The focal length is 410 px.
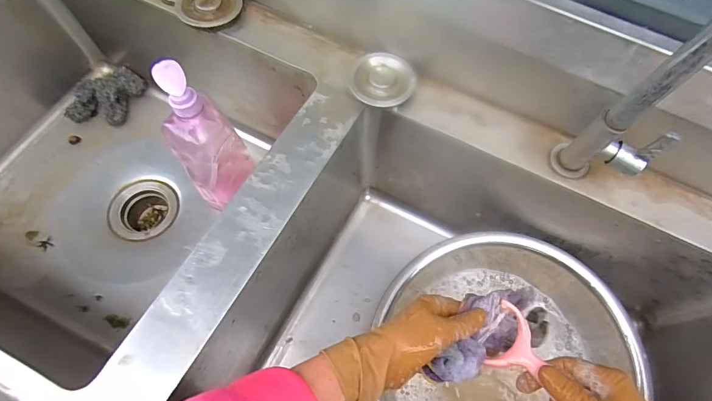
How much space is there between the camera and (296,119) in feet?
1.65

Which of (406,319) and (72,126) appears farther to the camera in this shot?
(72,126)

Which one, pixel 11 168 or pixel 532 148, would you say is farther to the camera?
pixel 11 168

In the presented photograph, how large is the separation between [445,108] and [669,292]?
393 millimetres

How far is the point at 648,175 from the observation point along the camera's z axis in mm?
466

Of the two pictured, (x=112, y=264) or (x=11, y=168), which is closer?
(x=112, y=264)

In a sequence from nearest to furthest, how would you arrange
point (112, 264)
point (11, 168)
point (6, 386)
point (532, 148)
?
point (6, 386)
point (532, 148)
point (112, 264)
point (11, 168)

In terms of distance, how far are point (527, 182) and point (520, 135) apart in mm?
58

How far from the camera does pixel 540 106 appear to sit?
1.607ft

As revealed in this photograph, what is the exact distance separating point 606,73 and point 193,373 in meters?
0.50

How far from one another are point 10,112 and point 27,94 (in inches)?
1.65

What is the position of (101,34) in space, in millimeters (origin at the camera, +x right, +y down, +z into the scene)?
(-458, -299, 793)

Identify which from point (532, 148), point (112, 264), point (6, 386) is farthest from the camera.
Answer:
point (112, 264)

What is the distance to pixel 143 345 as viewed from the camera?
15.33 inches

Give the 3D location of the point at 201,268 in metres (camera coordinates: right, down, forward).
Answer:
(-0.154, 0.069, 0.423)

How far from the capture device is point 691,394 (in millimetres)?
460

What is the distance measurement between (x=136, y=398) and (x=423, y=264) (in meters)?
0.35

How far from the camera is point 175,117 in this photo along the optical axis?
554 millimetres

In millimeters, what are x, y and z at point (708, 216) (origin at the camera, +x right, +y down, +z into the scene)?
(402, 18, 439)

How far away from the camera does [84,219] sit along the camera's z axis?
761 mm

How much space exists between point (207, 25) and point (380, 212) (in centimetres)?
36.9

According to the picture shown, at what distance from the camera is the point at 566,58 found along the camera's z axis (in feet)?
1.36

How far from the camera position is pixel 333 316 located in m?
0.64
